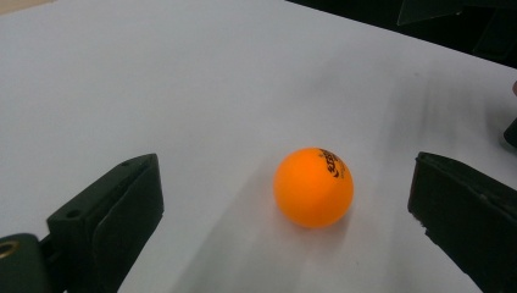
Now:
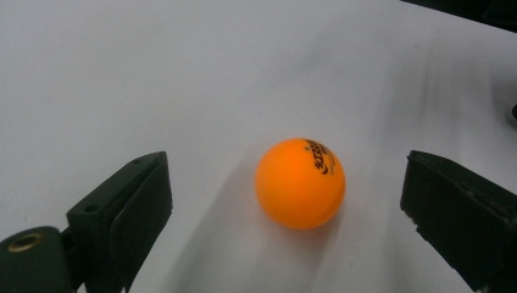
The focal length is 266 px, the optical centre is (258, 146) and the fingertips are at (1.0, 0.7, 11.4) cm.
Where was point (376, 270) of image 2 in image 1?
[381, 269]
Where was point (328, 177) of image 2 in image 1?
[339, 180]
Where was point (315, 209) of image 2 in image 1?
[327, 207]
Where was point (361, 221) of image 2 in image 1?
[367, 225]
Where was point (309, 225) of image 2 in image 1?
[321, 223]
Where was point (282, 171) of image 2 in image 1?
[299, 173]
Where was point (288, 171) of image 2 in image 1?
[304, 174]
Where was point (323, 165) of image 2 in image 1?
[335, 170]
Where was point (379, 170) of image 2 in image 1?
[384, 181]
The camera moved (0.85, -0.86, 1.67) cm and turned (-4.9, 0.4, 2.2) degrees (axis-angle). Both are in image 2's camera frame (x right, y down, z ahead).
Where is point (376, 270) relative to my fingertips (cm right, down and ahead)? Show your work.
Same point in image 1: (381, 269)
Lens distortion: small
Without the rotation = (381, 269) rotated by (4.9, -0.4, -2.2) degrees = (379, 238)
Parallax in y = 238 − 270 = -32 px
Pixels from centre = 238 − 146 = 92 px
Depth = (focal length × move down − pixels from centre × move ahead) ÷ parallax = (266 × (-0.86) − 92 × 1.67) ÷ (-32) = (-228.76 − 153.64) ÷ (-32) = -382.4 ÷ (-32) = 11.9 cm
Right of the camera = (x − centre x) × depth ÷ focal length = (376 − 258) × 11.9 ÷ 266 = 5.3 cm
Down from the camera = (y − centre y) × depth ÷ focal length = (270 − 146) × 11.9 ÷ 266 = 5.5 cm
Offset = (right, down, depth) − fingertips = (5.3, 5.5, 11.9) − (1.0, 0.7, 11.4) = (4.3, 4.8, 0.5) cm
Between the fingers? no
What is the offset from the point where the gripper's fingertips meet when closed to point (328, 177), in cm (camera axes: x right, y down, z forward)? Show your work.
Same point in image 1: (339, 180)
Lens distortion: small
Without the rotation = (339, 180) rotated by (4.9, -0.4, -2.2) degrees = (337, 154)
Parallax in y = 154 − 177 = -23 px
Pixels from centre = 154 − 146 = 8 px
Depth = (focal length × move down − pixels from centre × move ahead) ÷ parallax = (266 × (-0.86) − 8 × 1.67) ÷ (-23) = (-228.76 − 13.36) ÷ (-23) = -242.12 ÷ (-23) = 10.5 cm
Right of the camera = (x − centre x) × depth ÷ focal length = (328 − 258) × 10.5 ÷ 266 = 2.8 cm
Down from the camera = (y − centre y) × depth ÷ focal length = (177 − 146) × 10.5 ÷ 266 = 1.2 cm
Offset = (right, down, depth) − fingertips = (2.8, 1.2, 10.5) − (1.0, 0.7, 11.4) = (1.8, 0.5, -0.9) cm
Between the fingers? yes
